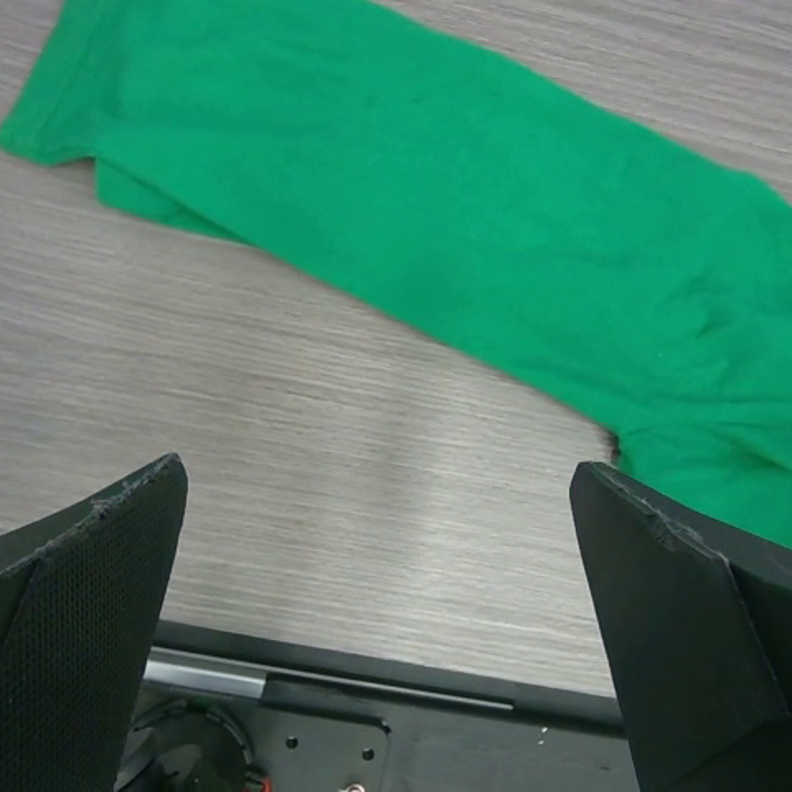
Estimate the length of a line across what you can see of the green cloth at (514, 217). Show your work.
True size ≈ 15.9 cm
Edge pixels: (450, 343), (576, 98)
Size in the image = √((576 − 450)² + (343 − 98)²) = 276 px
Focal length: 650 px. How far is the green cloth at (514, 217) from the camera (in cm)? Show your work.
Depth = focal length × true size / size in the image = 650 × 15.9 / 276 = 37.4 cm
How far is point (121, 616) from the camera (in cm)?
11.4
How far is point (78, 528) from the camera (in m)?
0.101
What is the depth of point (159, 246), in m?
0.342
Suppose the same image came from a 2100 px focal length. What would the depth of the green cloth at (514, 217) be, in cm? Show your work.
Depth = focal length × true size / size in the image = 2100 × 15.9 / 276 = 121.0 cm
